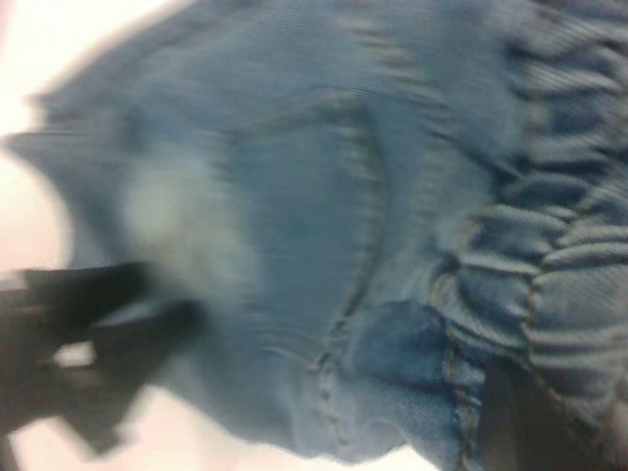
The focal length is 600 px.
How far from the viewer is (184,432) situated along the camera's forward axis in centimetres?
43.8

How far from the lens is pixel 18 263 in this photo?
2.078 ft

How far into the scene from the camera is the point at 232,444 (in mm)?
390

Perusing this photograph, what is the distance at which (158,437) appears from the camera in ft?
1.554

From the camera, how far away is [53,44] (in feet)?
1.548

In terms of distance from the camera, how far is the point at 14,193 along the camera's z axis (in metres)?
0.603

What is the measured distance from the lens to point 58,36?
46.2 cm
